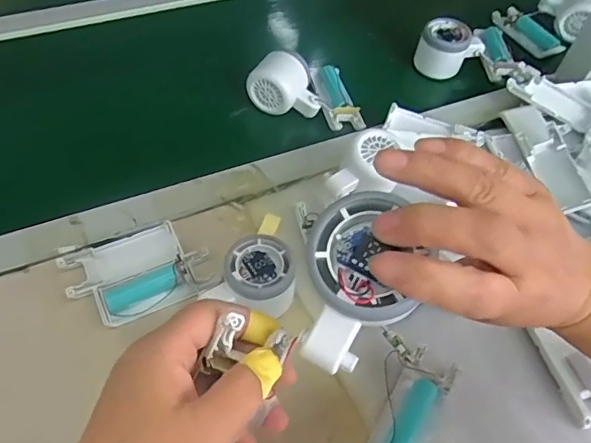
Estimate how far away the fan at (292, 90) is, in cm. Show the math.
Opposite edges: (246, 79), (360, 109)
True size ≈ 13.5 cm
Size in the image = sqrt((360 - 246)^2 + (109 - 79)^2) = 118 px
Focal length ≈ 520 px
Depth = focal length * true size / size in the image = 520 * 13.5 / 118 = 59.5 cm
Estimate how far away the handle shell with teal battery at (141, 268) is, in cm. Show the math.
Opposite edges: (67, 297), (208, 251)
True size ≈ 13.2 cm
Size in the image = sqrt((208 - 67)^2 + (297 - 251)^2) = 148 px
Depth = focal length * true size / size in the image = 520 * 13.2 / 148 = 46.4 cm
